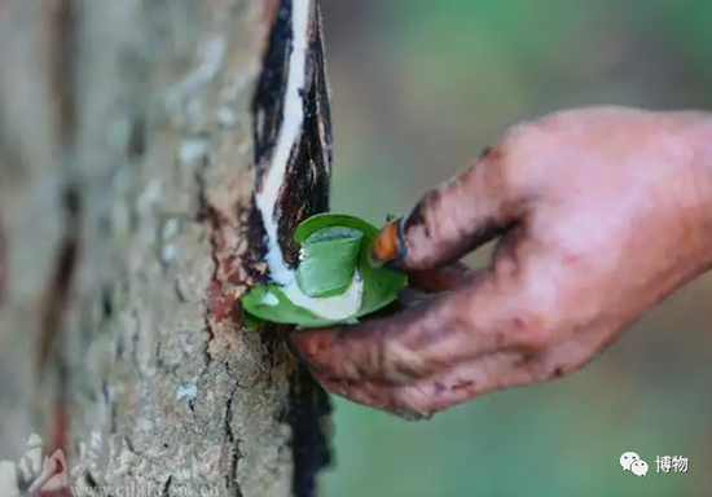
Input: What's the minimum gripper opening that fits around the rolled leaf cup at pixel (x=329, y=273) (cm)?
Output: 6.2cm.
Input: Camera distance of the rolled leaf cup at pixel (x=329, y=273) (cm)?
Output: 54.9cm.
